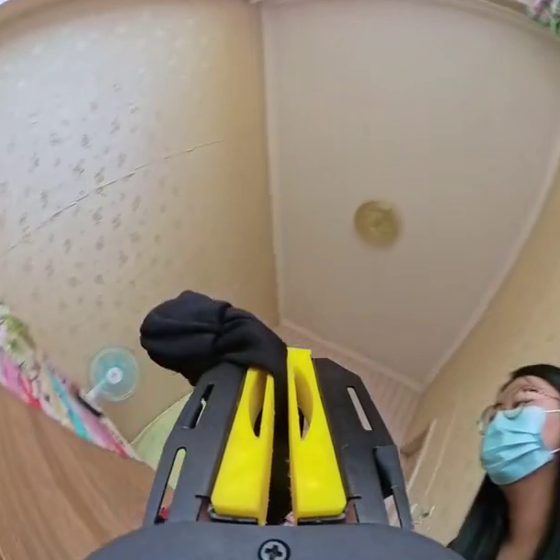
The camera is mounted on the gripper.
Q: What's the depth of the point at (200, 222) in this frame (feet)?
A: 7.4 feet
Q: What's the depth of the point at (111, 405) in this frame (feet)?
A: 6.0 feet
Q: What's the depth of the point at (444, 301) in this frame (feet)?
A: 7.8 feet
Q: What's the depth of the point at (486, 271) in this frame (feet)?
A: 6.5 feet
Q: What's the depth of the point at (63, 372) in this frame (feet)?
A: 4.7 feet
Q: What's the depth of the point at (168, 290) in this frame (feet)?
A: 7.1 feet
